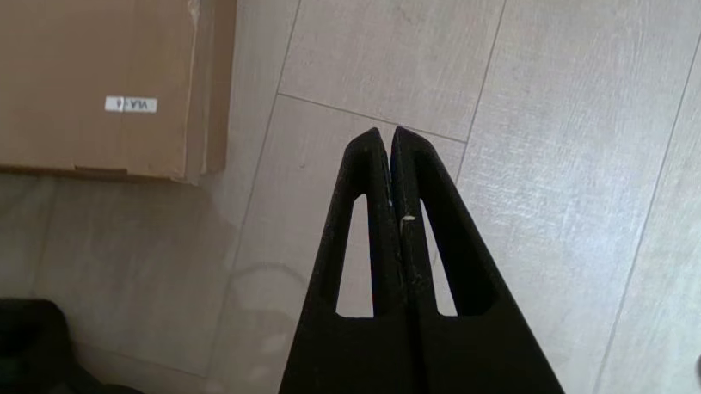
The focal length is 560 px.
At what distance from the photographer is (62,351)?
0.551 m

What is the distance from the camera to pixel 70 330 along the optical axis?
0.609m

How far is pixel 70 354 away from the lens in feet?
1.851

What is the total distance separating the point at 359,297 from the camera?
59.9cm

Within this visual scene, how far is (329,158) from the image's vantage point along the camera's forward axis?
1.930ft

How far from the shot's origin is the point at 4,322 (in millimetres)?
517
